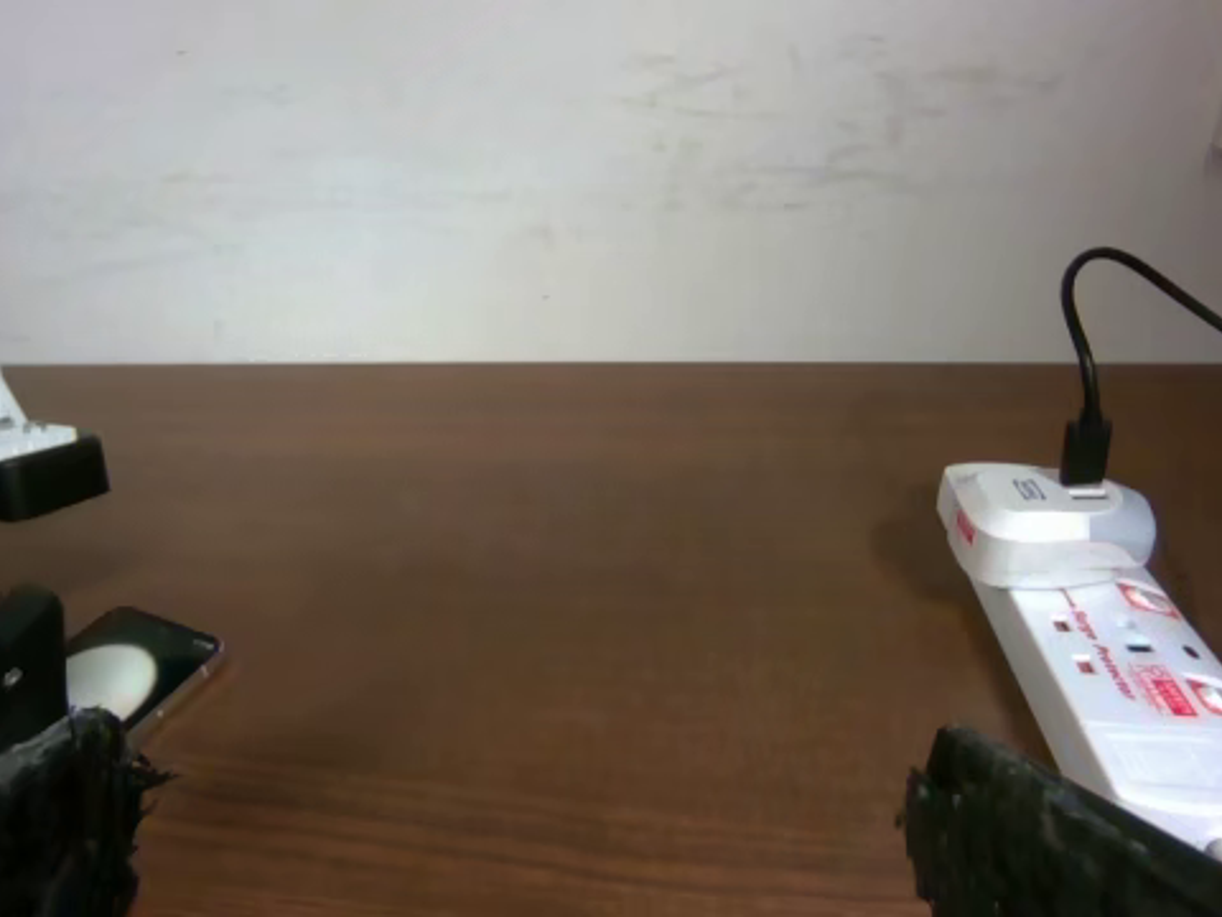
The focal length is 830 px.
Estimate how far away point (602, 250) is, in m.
0.590
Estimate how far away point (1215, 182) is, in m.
0.516
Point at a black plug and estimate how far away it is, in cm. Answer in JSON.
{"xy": [1085, 449], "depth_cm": 33.2}
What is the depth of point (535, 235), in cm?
59.1
